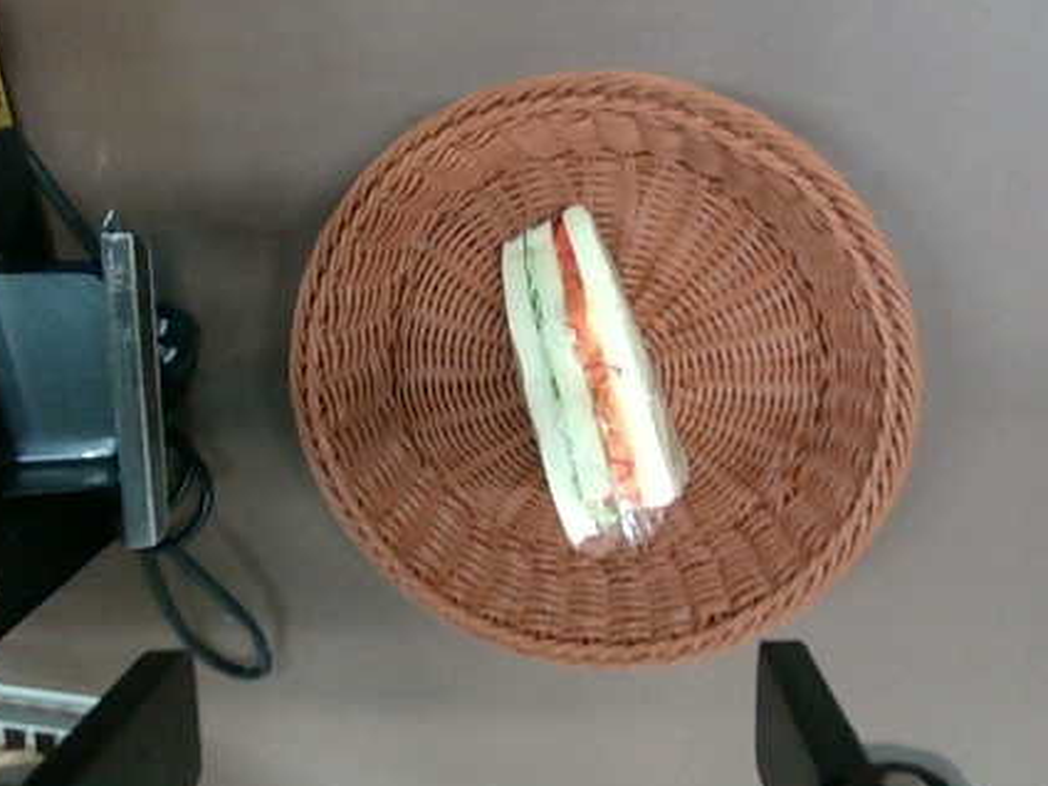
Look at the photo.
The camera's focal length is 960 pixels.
Side to side, the width of the basket is about 29.1 cm.
Given the basket and the sandwich, the farther one from the lens is the basket.
